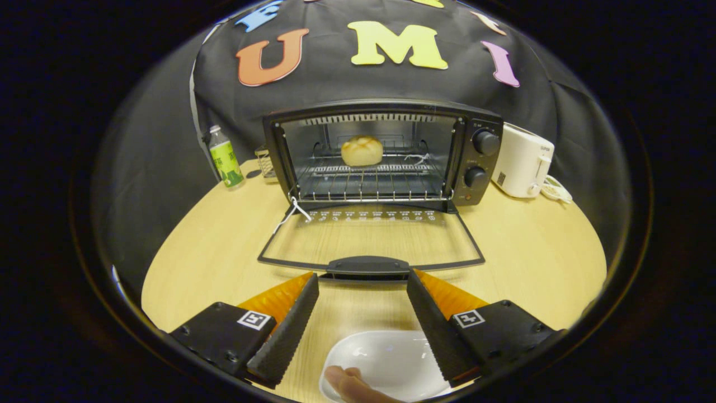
From the viewpoint of this photo, the spot at [317, 260] is 22 centimetres away.
In this image, the spot at [403, 126] is behind the spot at [450, 329] by roughly 32 centimetres.
As the crow flies, the spot at [438, 160] to the spot at [450, 329] is 28 centimetres.
